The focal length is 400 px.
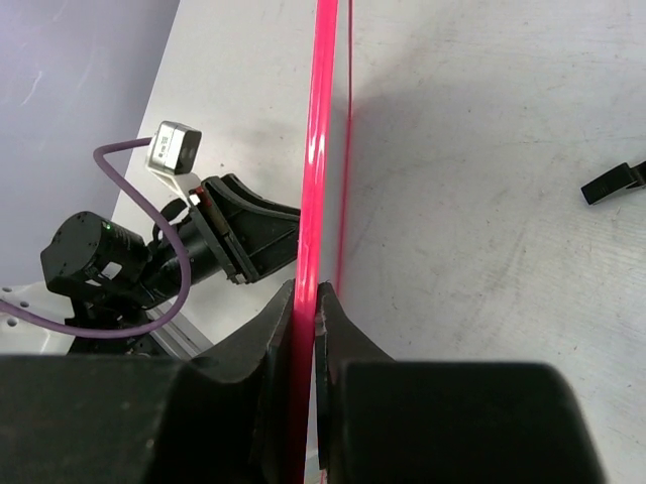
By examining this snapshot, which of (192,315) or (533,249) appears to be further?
(192,315)

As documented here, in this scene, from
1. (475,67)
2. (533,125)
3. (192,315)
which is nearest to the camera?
(533,125)

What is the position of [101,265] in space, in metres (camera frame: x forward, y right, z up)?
(0.313, -0.177, -0.014)

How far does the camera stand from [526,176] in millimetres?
297

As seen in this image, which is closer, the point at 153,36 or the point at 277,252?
the point at 277,252

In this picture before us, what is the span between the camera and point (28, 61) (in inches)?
22.28

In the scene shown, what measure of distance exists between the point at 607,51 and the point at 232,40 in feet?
1.461

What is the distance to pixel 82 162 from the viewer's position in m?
0.666

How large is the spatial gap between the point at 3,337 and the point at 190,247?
0.160 m

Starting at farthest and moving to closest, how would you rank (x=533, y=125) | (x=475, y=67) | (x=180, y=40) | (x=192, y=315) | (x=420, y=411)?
(x=180, y=40) → (x=192, y=315) → (x=475, y=67) → (x=533, y=125) → (x=420, y=411)

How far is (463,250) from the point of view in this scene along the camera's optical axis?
319 mm

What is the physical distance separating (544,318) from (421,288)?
0.095 m

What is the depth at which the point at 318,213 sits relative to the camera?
4.86 inches

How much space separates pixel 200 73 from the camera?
0.580 metres

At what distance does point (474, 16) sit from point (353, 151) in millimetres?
155

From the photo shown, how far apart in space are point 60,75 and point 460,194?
62.4 centimetres

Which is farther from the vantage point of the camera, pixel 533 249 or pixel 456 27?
pixel 456 27

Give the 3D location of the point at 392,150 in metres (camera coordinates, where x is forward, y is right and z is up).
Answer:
(0.369, 0.064, 0.091)

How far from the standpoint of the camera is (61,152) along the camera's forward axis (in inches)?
25.07

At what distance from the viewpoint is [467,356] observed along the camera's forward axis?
0.307 meters

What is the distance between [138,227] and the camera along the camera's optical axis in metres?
0.635

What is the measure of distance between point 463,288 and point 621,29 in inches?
8.32

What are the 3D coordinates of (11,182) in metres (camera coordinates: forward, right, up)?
(0.603, -0.481, 0.102)
